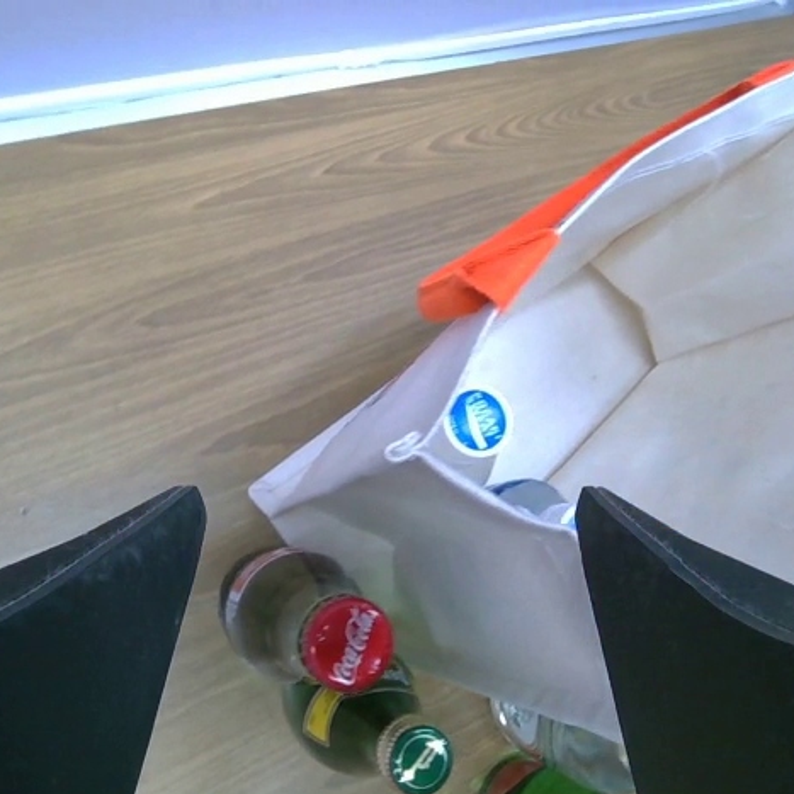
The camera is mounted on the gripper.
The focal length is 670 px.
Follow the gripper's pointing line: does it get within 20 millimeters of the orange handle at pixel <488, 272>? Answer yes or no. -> no
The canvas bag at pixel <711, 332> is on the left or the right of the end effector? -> right
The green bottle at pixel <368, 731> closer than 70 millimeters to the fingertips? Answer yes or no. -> no
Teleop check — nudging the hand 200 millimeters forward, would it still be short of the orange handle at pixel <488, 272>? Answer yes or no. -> no
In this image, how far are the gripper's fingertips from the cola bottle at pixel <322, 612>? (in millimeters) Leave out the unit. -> 64
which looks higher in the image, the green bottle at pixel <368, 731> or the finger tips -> the finger tips
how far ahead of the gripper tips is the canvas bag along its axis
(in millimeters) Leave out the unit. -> 264
